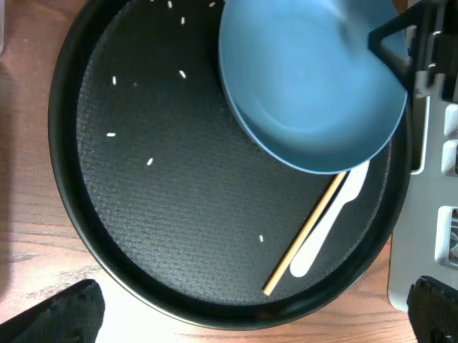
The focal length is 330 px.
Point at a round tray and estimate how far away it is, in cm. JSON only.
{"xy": [188, 206], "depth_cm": 29.0}
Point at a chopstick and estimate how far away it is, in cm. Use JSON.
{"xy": [300, 239], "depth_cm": 33.6}
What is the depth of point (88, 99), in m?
0.25
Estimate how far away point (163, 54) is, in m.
0.28
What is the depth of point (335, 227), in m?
0.35
